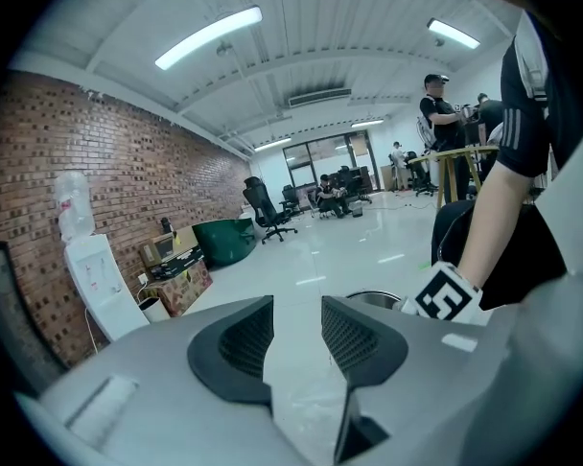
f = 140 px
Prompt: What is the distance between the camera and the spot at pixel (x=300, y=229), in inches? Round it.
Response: 111 in.

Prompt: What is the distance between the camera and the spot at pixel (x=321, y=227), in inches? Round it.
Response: 100 in.

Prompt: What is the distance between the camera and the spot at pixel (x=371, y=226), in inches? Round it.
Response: 72 in.

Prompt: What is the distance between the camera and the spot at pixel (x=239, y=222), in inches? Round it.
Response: 81 in.

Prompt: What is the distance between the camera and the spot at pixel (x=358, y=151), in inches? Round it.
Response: 168 in.

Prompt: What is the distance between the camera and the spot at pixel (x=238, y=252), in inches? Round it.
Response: 78 in.

